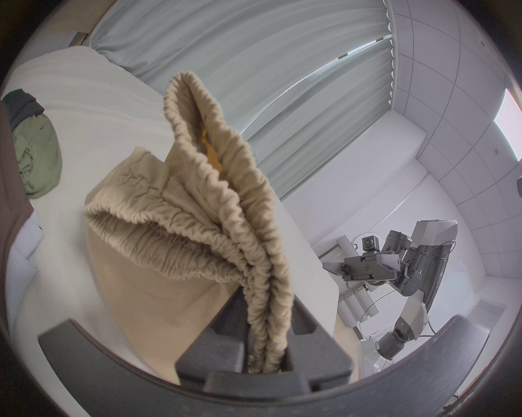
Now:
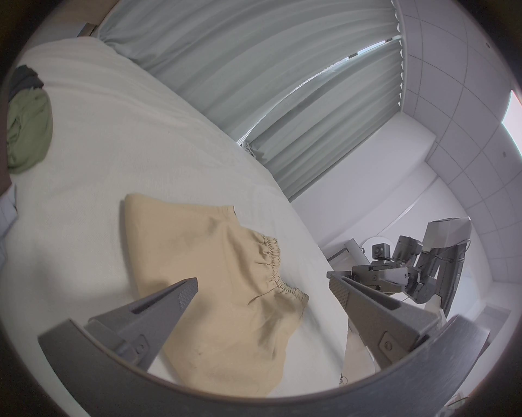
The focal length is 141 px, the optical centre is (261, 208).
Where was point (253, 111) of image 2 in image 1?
[243, 114]
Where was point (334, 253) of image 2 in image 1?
[326, 250]
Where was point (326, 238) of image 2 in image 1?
[318, 235]
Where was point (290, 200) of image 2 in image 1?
[282, 200]
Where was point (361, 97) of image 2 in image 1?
[350, 98]
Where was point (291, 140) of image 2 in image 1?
[281, 141]
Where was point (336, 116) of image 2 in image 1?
[326, 116]
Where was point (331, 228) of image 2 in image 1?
[323, 225]
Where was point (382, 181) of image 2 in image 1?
[372, 179]
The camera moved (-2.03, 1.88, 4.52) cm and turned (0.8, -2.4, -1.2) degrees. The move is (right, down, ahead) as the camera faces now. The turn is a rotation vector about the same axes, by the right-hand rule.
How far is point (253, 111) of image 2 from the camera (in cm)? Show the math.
Match in image 1: (243, 114)
Lens distortion: too large to triangulate
Depth ~ 101.8 cm
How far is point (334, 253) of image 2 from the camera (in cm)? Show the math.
Match in image 1: (326, 250)
Lens distortion: too large to triangulate
Depth ~ 214.1 cm
